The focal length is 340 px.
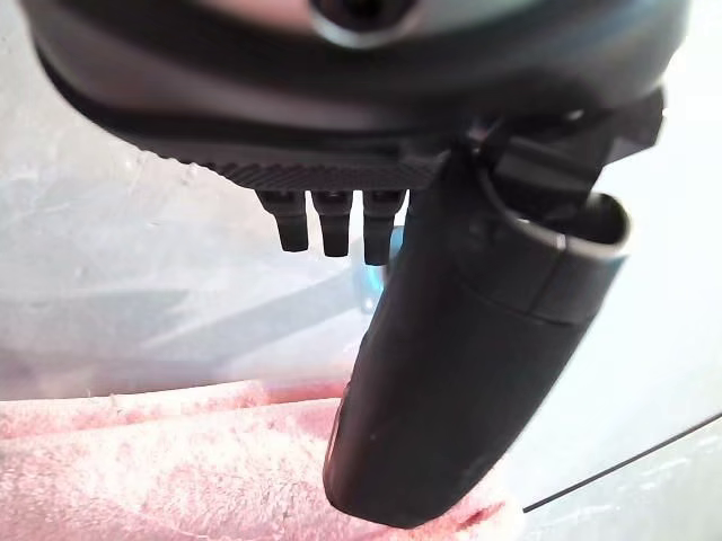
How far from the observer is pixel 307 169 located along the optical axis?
0.071 meters

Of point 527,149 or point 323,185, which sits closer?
point 527,149

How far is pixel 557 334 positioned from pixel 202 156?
0.216 feet

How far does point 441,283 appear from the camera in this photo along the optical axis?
0.055 meters

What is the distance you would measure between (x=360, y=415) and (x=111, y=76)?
7.6 centimetres

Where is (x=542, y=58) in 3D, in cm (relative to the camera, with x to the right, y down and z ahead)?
(2.2, -2.7, 4.1)

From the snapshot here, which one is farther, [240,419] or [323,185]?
[240,419]

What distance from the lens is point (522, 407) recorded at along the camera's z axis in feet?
0.203

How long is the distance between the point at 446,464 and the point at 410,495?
1.6cm

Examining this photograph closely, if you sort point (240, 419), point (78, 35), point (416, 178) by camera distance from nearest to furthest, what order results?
point (78, 35) → point (416, 178) → point (240, 419)

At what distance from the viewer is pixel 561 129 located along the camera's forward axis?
4.7 cm

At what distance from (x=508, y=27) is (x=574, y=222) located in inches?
1.15

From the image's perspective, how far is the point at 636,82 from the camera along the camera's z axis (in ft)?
0.145

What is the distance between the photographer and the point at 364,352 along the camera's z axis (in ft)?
0.247

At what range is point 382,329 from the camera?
0.220 ft

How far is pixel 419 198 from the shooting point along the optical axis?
59mm

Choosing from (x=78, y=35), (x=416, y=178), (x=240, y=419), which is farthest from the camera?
(x=240, y=419)

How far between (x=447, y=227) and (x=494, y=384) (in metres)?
0.029

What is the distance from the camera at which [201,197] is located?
195 millimetres

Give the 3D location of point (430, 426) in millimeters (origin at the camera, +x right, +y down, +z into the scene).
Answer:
(14, 29, 68)

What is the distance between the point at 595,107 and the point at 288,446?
18.0 cm

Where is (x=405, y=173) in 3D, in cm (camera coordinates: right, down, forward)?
(0.8, -2.0, 6.3)
